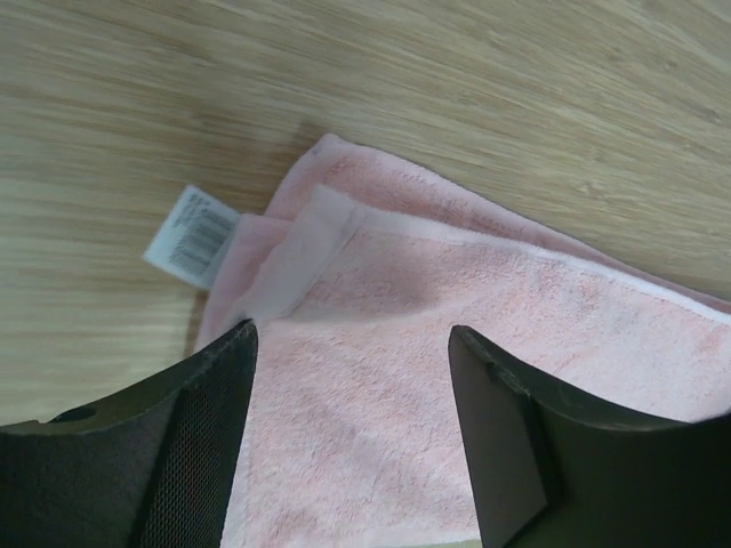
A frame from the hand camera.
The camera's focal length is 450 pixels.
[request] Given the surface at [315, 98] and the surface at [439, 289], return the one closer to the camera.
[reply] The surface at [315, 98].
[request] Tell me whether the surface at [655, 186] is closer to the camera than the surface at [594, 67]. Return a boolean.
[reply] False
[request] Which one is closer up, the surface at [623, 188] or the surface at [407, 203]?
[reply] The surface at [407, 203].
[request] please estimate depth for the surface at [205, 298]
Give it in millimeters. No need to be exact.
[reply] ~162 millimetres.
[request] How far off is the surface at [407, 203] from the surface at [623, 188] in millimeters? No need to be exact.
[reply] ~125 millimetres.
